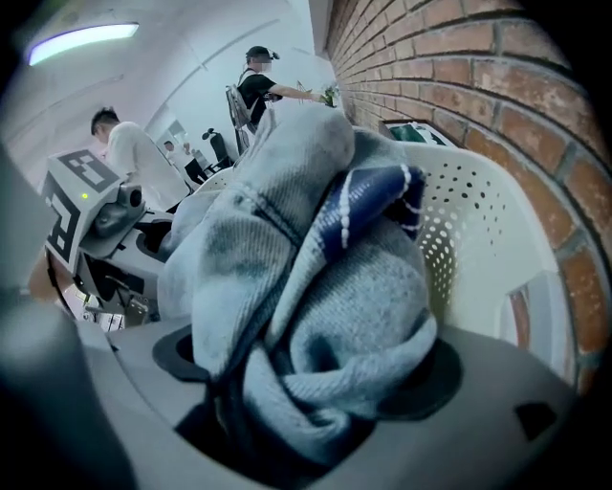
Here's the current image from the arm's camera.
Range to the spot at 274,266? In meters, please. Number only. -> 0.075
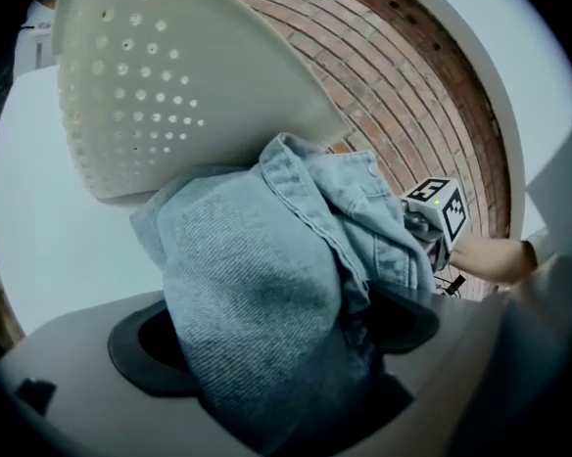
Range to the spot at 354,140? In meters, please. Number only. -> 0.418
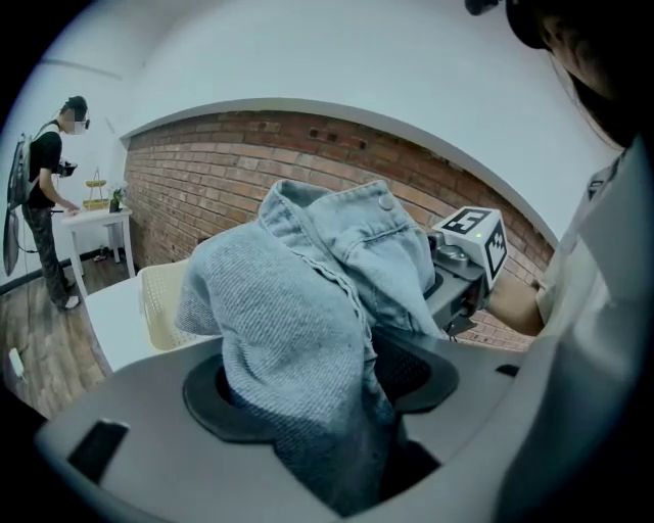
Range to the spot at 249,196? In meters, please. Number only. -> 0.618
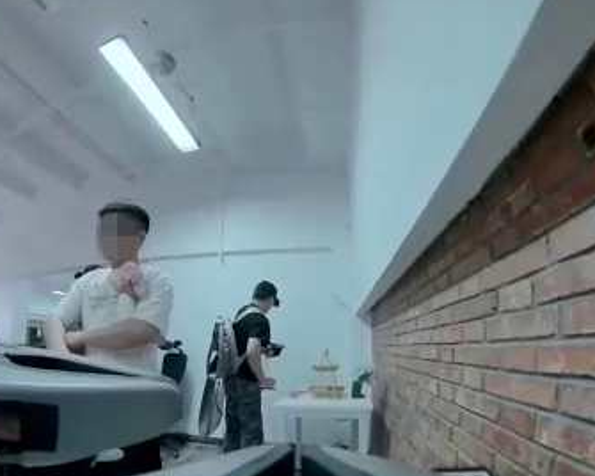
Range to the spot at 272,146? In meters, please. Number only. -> 3.084
